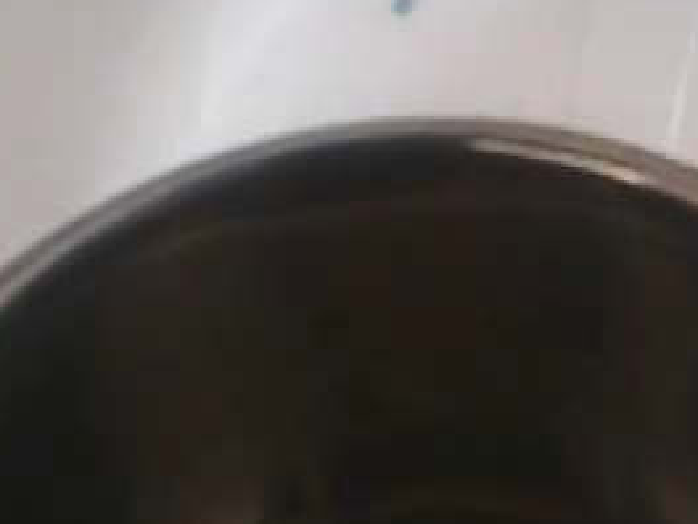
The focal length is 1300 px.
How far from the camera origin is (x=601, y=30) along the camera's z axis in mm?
540

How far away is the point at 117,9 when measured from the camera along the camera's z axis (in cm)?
49.9

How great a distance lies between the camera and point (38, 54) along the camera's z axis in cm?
49.7

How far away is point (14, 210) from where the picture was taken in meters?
0.507

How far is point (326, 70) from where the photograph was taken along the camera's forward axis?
0.521m

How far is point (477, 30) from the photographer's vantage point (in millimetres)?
529

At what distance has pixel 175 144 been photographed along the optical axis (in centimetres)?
51.4

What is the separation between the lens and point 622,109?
0.548 metres

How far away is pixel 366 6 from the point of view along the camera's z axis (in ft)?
1.700
